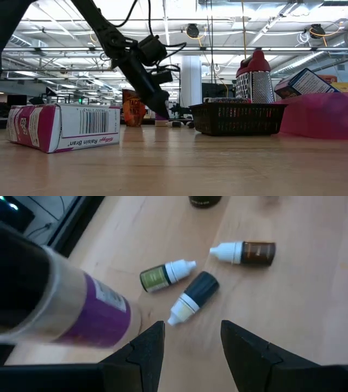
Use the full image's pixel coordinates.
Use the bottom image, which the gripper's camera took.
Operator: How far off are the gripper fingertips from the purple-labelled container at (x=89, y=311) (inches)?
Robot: 2.3 in
